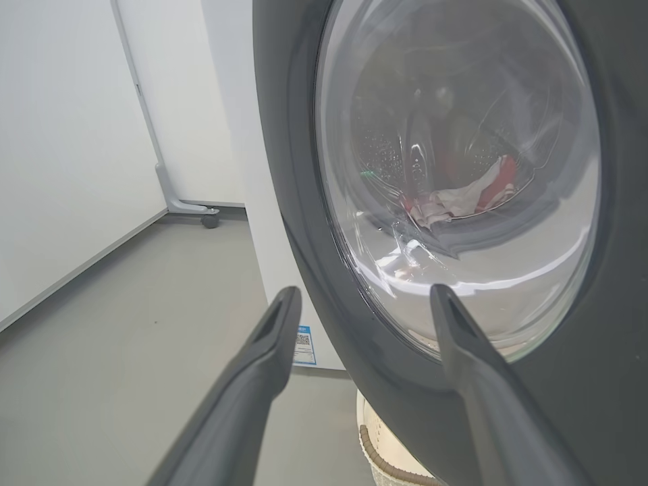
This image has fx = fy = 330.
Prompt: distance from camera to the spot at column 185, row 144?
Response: 1.047 m

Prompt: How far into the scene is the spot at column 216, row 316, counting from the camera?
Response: 0.814 m

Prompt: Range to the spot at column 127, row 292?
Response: 0.924 m

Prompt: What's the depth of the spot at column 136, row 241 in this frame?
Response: 1.172 m

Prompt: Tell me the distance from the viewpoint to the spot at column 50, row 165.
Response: 0.819 m

